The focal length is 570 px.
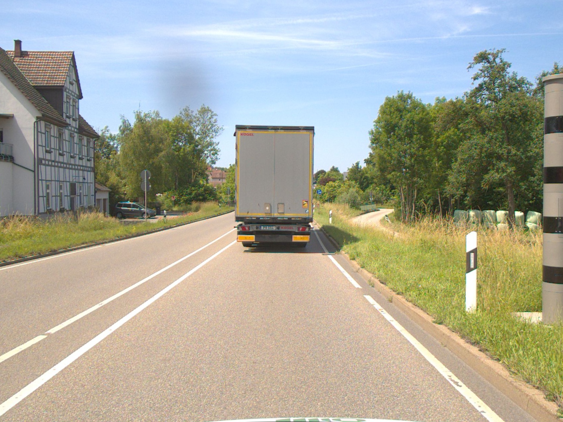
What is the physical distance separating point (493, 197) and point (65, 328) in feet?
211

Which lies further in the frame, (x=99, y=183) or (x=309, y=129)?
(x=99, y=183)

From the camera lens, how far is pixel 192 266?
46.6ft

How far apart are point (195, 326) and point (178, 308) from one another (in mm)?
1318

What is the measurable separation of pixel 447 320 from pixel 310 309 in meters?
2.30

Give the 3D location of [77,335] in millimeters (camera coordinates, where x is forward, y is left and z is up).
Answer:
(6753, 2410, -1400)

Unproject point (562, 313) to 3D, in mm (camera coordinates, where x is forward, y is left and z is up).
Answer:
(6820, -3398, -1176)

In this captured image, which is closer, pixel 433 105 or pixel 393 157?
pixel 393 157

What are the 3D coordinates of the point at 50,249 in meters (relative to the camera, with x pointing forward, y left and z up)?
(16.83, 6.79, -1.08)

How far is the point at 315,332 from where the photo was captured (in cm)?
703

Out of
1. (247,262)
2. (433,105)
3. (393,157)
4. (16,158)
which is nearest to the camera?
(247,262)

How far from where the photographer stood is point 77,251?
59.2 feet

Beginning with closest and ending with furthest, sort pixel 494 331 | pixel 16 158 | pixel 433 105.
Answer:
1. pixel 494 331
2. pixel 16 158
3. pixel 433 105

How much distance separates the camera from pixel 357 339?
6.53 m

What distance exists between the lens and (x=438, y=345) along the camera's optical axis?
253 inches

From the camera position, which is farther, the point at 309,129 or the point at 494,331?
the point at 309,129

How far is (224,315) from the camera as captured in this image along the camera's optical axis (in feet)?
26.0

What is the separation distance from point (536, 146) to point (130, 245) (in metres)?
26.2

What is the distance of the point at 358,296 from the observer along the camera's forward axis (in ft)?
32.0

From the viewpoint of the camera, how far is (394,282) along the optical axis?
9.96 metres

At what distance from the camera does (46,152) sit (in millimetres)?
43427

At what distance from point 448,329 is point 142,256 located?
11.7 meters

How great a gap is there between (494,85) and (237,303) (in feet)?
141
